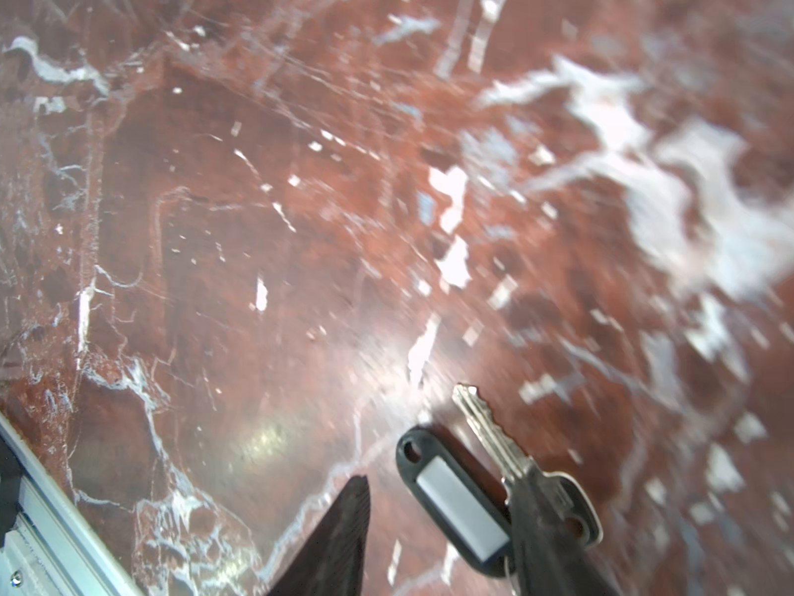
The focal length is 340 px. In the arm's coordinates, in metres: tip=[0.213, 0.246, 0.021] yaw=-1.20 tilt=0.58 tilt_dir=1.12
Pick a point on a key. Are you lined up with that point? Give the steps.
Key: pixel (562, 489)
Spot straight below the gripper: (447, 472)
Error right in the picture ≈ 0.034 m
Error up in the picture ≈ 0.001 m
Picture right, in the arm's axes = (cos(yaw), sin(yaw)) = (cos(-1.20), sin(-1.20)) = (0.362, -0.932)
Picture up, in the arm's axes = (-sin(yaw), cos(yaw)) = (0.932, 0.362)
Move = error right × picture right + error up × picture up = 0.034 × (0.362, -0.932) + 0.001 × (0.932, 0.362) = (0.013, -0.031) m
Target = tip + move = (0.213, 0.246) + (0.013, -0.031) = (0.226, 0.215) m
Distance to move = √(0.013² + (-0.031)²) = 0.034 m
Lined up (within 0.02 m)? 0.034 ≥ 0.02, so no
